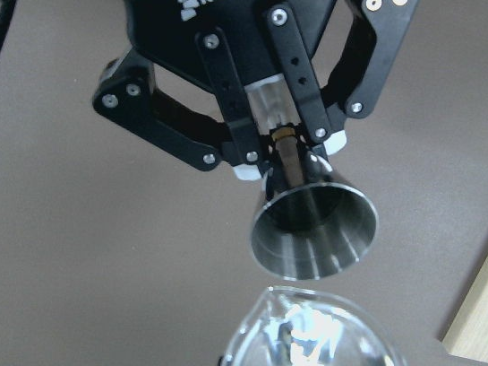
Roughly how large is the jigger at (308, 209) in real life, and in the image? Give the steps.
True span ≈ 4.4 cm
Endpoints: (259, 264), (339, 175)
Span in pixels = sqrt((339 - 259)^2 + (264 - 175)^2) = 120 px
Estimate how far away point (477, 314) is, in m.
0.41
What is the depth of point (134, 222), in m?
0.37
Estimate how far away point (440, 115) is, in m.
0.36
